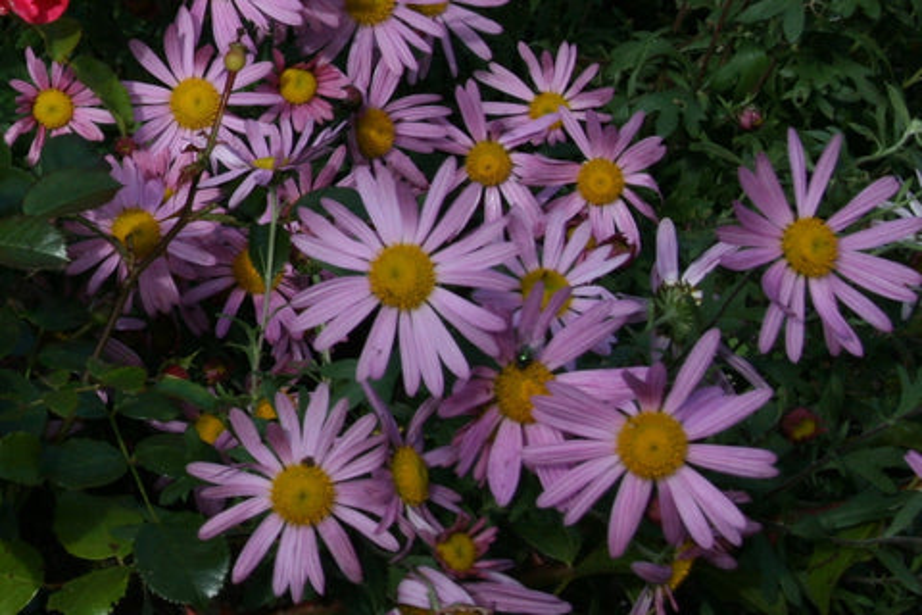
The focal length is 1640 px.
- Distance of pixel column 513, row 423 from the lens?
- 405 mm
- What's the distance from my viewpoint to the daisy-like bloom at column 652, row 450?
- 395 mm
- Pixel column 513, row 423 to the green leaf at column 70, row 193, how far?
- 122 mm
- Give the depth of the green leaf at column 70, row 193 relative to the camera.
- 401 mm
